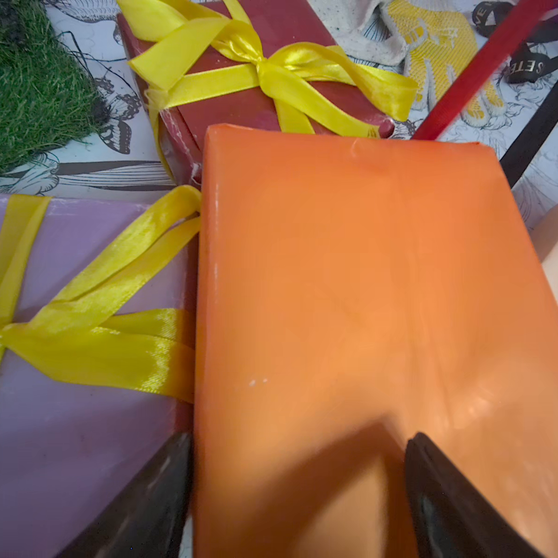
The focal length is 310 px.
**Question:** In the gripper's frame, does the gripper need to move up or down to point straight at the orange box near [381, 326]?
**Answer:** Up.

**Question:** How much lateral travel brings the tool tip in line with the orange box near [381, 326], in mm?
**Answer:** 27 mm to the right.

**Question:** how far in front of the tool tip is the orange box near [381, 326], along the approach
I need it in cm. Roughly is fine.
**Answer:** 2 cm.

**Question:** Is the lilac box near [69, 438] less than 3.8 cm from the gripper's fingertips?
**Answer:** No.

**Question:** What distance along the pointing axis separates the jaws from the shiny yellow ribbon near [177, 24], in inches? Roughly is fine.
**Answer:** 6 in.

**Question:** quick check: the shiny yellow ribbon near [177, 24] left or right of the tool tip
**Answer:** Left.

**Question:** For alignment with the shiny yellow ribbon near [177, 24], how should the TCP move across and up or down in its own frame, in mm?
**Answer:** 64 mm to the left, then 123 mm up.

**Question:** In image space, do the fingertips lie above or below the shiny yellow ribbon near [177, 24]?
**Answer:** Below.

